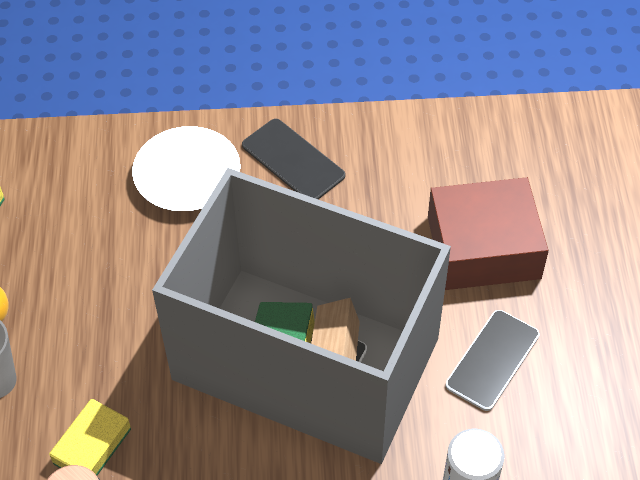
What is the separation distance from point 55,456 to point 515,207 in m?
0.696

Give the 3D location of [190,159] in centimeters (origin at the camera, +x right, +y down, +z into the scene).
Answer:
(-19.3, -12.0, 186.1)

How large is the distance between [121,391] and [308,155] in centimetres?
46.0

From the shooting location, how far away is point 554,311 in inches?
67.23

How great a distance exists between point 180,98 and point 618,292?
1.362 metres

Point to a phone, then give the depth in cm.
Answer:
[492,360], 165.5 cm

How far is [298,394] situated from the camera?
1524 mm

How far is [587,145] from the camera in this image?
1.875 meters

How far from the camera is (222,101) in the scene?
9.193 ft

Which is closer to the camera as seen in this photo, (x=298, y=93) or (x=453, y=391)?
(x=453, y=391)

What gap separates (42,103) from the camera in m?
2.803

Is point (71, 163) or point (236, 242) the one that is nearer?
point (236, 242)

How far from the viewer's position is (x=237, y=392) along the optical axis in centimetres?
159.5

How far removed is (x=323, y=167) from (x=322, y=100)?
3.211 ft

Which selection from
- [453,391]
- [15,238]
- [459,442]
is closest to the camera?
[459,442]

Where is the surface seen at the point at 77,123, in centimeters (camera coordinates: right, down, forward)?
(-37.0, -17.8, 190.8)

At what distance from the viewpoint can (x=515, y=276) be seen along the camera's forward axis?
172.2cm

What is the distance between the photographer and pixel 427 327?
5.089ft
